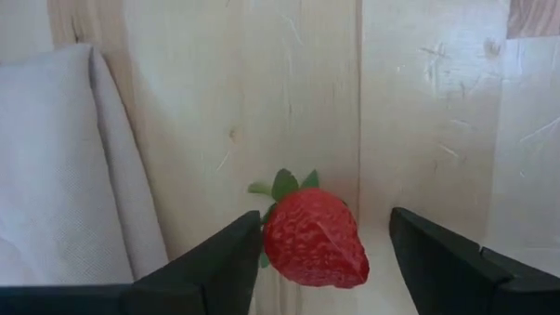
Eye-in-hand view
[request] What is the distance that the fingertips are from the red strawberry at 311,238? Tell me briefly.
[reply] The distance from the fingertips to the red strawberry at 311,238 is 21 mm.
